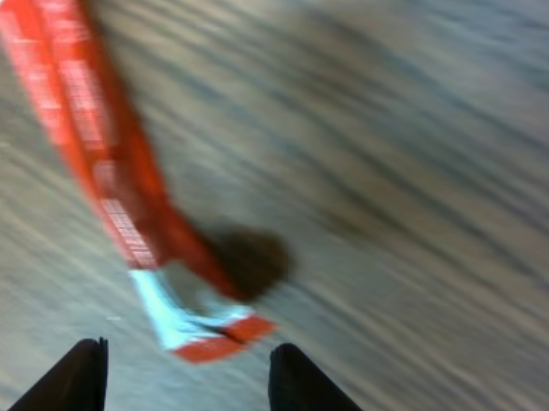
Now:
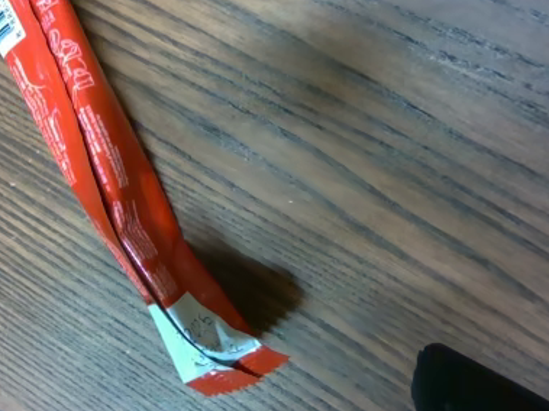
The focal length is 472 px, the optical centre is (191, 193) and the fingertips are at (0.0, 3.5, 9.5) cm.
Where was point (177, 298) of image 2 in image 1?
[163, 264]
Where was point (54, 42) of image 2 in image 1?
out of view
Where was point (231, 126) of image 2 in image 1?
[225, 87]
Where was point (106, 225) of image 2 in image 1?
[89, 186]
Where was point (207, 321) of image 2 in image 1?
[195, 287]
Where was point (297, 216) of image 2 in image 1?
[292, 183]
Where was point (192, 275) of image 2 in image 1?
[180, 240]
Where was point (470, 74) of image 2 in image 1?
[476, 37]
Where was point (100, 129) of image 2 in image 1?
[86, 85]
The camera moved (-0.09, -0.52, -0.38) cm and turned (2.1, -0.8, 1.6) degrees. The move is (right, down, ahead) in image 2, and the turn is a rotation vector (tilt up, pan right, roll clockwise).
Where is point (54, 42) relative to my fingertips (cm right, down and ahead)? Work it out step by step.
In image 1: out of view, so can't triangulate
Depth by eye: about 12.7 cm
Right of the camera = (x - centre x) * depth / focal length = (54 - 191) * 12.7 / 472 = -3.7 cm
Down from the camera = (y - centre y) * depth / focal length = (42 - 193) * 12.7 / 472 = -4.1 cm
Offset = (right, down, depth) - fingertips = (-3.7, -4.1, 12.7) - (0.0, 3.5, 9.5) = (-3.7, -7.6, 3.2) cm
If I closed now, would that point be between the fingertips? no
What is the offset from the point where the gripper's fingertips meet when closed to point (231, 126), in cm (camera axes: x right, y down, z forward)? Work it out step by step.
In image 1: (225, 87)
Lens distortion: small
With the camera's turn undone = (225, 87) rotated by (-2.1, 0.8, -1.6) degrees = (229, 104)
Parallax in y = 104 - 126 = -22 px
Pixels from centre = 104 - 193 = -89 px
Depth = (focal length * move down - pixels from centre * move ahead) / parallax = (472 * (-0.52) - (-89) * (-0.38)) / (-22) = (-245.44 - 33.82) / (-22) = -279.26 / (-22) = 12.7 cm
Right of the camera = (x - centre x) * depth / focal length = (231 - 191) * 12.7 / 472 = 1.1 cm
Down from the camera = (y - centre y) * depth / focal length = (126 - 193) * 12.7 / 472 = -1.8 cm
Offset = (right, down, depth) - fingertips = (1.1, -1.8, 12.7) - (0.0, 3.5, 9.5) = (1.1, -5.3, 3.2) cm
If I closed now, would that point be between the fingertips? no
